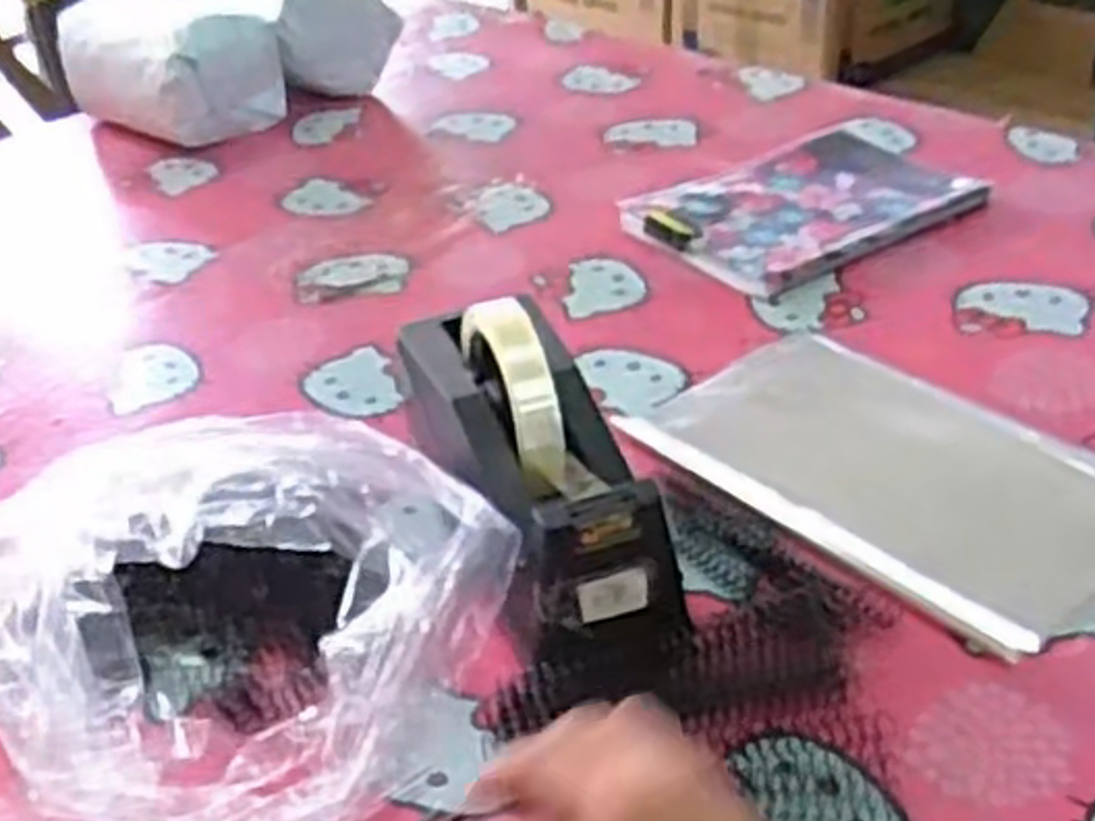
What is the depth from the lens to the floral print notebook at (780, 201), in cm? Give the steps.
Opposite edges: (618, 208), (989, 185)
Physical size parallel to the image plane ≈ 26.8 cm
Size in pixels = √((989 − 618)² + (208 − 185)²) = 372 px
Focal length ≈ 1300 px
Distance = focal length × physical size ÷ size in pixels = 1300 × 26.8 ÷ 372 = 93.7 cm
